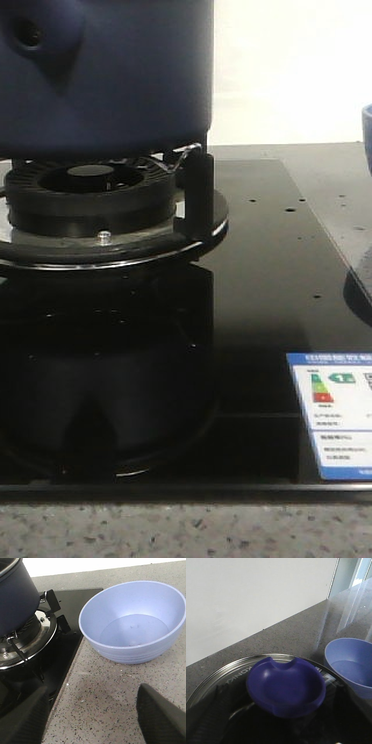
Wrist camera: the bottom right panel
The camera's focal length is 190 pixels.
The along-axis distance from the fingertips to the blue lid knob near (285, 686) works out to 1.4 in.
